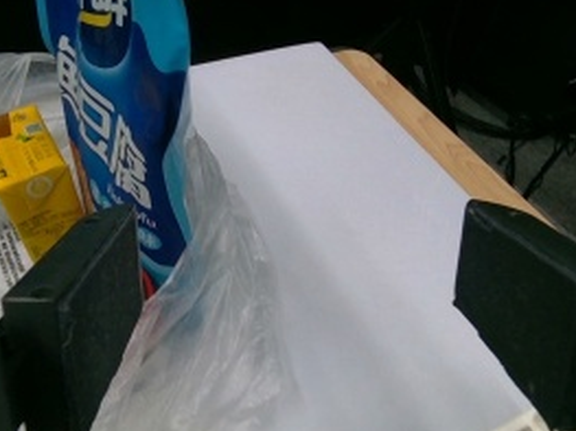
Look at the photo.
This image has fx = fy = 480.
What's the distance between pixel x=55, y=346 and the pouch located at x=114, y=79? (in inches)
about 6.5 inches

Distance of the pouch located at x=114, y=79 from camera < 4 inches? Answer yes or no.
no

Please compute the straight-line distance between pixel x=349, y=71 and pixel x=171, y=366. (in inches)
about 17.0 inches

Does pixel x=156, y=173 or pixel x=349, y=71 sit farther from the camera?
pixel x=349, y=71

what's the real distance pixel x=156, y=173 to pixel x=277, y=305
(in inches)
about 6.3 inches

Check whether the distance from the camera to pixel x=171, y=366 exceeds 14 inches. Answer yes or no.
no

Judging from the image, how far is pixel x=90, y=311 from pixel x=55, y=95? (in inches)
about 11.2 inches

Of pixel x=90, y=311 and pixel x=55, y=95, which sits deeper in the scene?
pixel x=55, y=95

